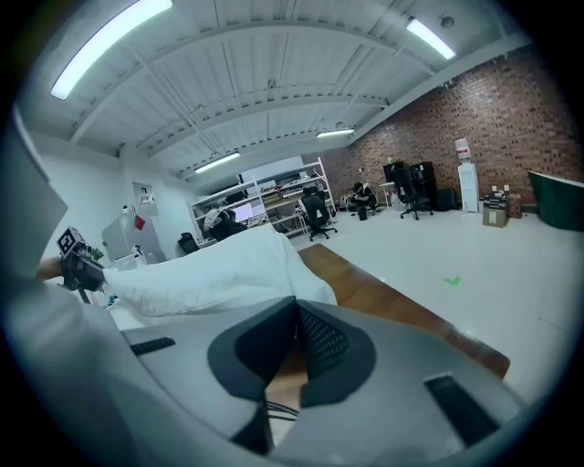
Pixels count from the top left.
From the camera's viewpoint, the farther of the spot at pixel (x=308, y=131) and the spot at pixel (x=349, y=139) is the spot at pixel (x=349, y=139).
From the camera's viewpoint, the farther of the spot at pixel (x=276, y=183) and the spot at pixel (x=197, y=169) is the spot at pixel (x=276, y=183).
From the camera's viewpoint, the farther of the spot at pixel (x=303, y=228) and the spot at pixel (x=388, y=275) is the spot at pixel (x=303, y=228).
Seen from the camera, the spot at pixel (x=317, y=121) lies at a depth of 305 centimetres.
